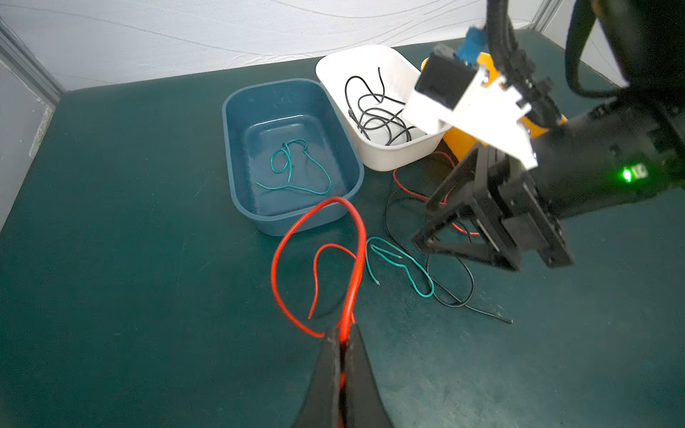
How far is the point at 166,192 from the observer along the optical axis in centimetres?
35.7

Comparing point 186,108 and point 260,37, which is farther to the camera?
point 260,37

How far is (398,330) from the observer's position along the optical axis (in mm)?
269

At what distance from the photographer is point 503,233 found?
16.1 cm

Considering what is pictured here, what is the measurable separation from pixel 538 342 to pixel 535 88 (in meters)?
0.26

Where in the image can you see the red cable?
(273, 267)

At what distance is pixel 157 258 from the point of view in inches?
12.04

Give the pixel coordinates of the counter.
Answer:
(129, 259)

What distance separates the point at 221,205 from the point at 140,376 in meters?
0.20

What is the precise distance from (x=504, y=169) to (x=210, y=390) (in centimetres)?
31.7

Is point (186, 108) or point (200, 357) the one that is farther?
point (186, 108)

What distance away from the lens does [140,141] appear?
0.41 m

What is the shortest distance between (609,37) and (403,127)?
1.057ft

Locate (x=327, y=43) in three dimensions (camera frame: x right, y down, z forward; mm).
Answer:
(-22, -362, 569)

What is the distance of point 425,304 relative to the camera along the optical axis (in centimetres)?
28.3

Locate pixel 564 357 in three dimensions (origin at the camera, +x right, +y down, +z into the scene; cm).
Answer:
(24.6, 15.3, 25.8)

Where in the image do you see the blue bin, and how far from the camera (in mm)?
(227, 122), 345 mm

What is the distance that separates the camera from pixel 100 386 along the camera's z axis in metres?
0.24

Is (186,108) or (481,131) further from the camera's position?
(186,108)

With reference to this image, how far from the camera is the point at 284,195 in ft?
1.16
